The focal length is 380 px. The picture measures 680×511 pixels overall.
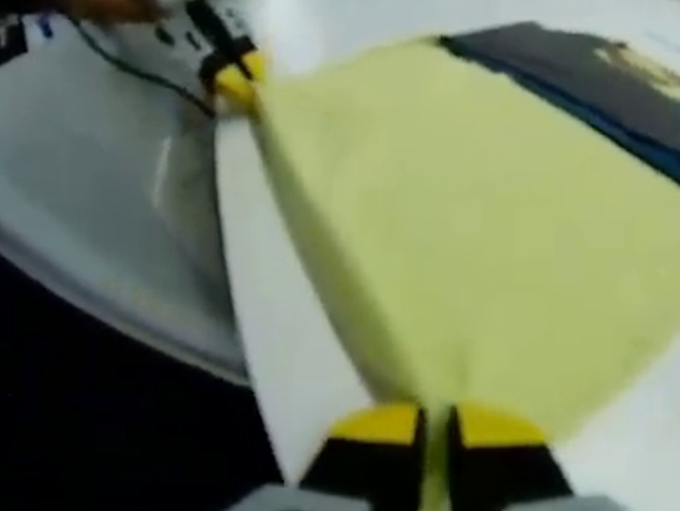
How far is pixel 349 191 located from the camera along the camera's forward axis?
0.199 m

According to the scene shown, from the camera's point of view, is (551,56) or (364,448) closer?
(364,448)

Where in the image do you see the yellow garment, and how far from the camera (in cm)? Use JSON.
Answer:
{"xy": [486, 229], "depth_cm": 16.0}

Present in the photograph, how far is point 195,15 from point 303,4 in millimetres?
460

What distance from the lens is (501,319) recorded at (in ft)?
0.416

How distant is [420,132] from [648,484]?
22.6cm

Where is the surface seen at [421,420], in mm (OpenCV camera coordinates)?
(21, 48, 99)

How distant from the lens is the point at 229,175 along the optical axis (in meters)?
0.241

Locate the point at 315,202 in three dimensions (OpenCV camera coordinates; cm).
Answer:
(-1.3, -2.7, 19.6)

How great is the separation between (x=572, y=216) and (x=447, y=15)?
1.369ft

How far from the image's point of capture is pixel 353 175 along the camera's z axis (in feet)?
0.684

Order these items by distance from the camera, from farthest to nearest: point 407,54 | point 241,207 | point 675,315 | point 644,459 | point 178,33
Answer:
point 407,54 → point 178,33 → point 241,207 → point 675,315 → point 644,459

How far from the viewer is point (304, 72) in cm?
34.4

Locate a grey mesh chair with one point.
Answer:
[72,193]

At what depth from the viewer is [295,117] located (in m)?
0.267

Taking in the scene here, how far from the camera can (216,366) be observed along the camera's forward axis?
0.514 feet

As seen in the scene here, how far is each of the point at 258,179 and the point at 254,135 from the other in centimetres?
6.0

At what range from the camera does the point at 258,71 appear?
0.303 metres

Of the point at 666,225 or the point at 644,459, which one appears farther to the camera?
the point at 666,225
